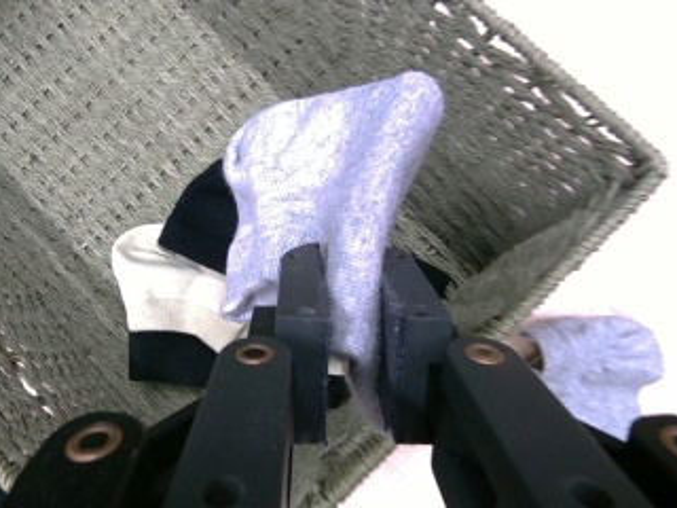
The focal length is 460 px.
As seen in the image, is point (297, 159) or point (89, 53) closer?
point (297, 159)

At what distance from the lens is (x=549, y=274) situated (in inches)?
6.71

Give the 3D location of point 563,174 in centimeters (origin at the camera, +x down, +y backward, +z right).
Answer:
(-3.6, -21.7, 10.2)

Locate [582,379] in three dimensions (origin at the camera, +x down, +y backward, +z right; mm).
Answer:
(71, -268, 136)

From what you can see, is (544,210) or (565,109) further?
(544,210)

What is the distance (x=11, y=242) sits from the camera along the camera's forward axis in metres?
0.283

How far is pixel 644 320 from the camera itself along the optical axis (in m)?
0.291

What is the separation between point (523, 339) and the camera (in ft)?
0.907

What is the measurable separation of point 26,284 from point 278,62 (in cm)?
22.1

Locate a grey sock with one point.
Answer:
[331, 185]

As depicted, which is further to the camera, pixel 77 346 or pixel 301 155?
pixel 77 346

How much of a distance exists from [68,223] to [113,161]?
5.0cm

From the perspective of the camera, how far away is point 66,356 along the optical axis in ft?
0.863

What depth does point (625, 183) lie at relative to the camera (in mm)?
185

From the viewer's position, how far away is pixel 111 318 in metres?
0.279

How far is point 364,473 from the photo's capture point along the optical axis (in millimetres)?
162

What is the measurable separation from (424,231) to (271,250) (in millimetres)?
160
